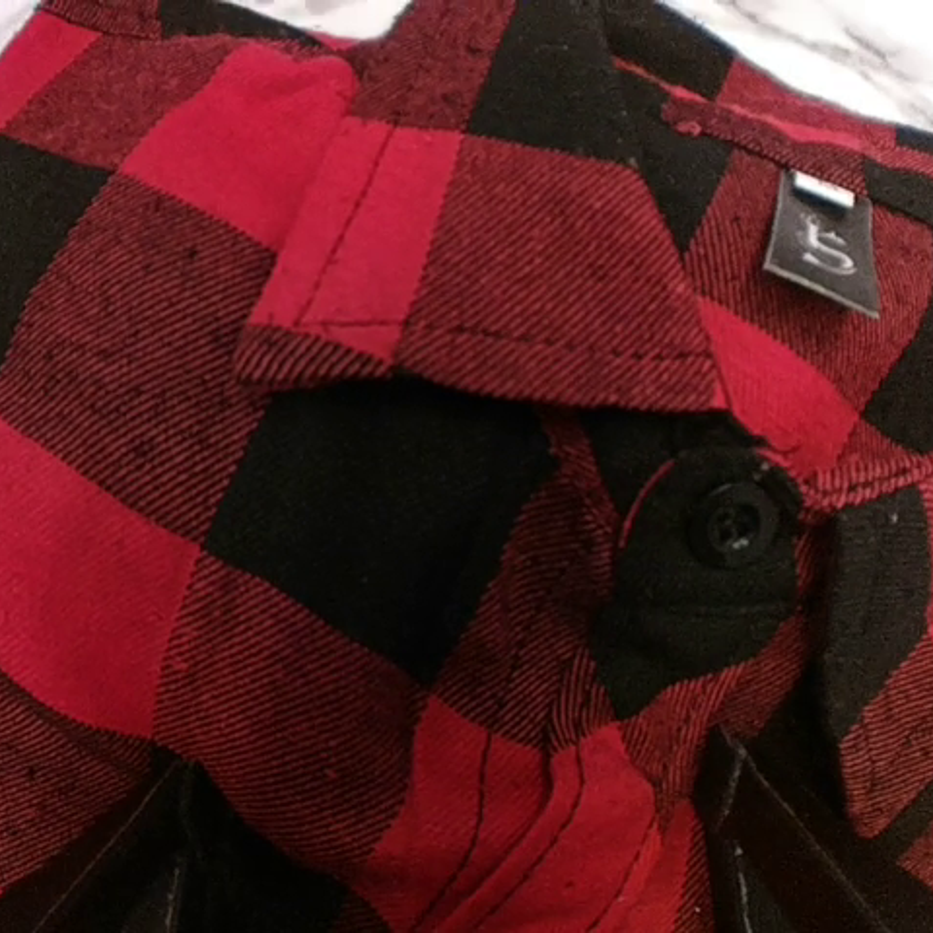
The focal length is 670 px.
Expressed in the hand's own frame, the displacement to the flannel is 1.8 cm left, 5.9 cm up and 1.8 cm forward.
